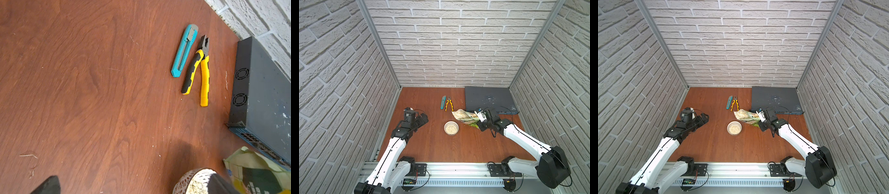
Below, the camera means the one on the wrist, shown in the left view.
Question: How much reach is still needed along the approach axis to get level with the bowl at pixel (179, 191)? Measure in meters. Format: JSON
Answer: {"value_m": 0.093}

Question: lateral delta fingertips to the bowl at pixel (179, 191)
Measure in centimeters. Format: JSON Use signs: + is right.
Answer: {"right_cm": 7.1}

